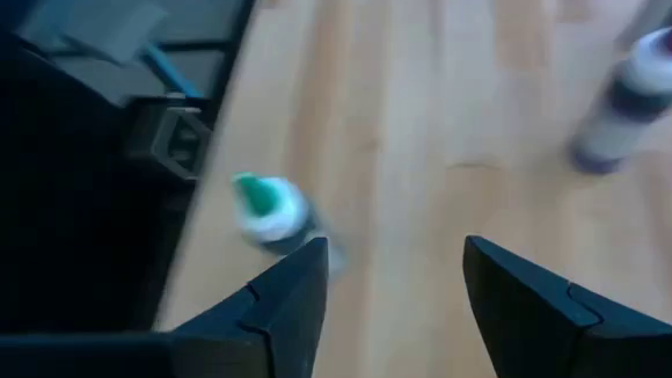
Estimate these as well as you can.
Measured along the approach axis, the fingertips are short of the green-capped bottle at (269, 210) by 6 centimeters.
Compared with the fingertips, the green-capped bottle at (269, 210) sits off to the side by 6 centimeters left.
